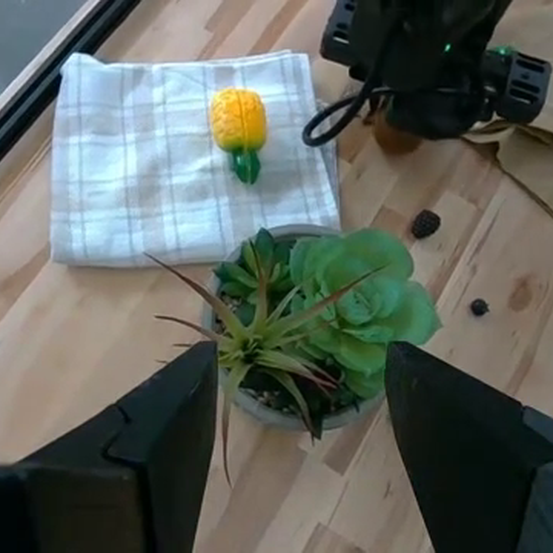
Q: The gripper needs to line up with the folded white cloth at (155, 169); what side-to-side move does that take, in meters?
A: 0.109 meters left
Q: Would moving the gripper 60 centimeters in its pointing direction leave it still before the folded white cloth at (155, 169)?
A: No
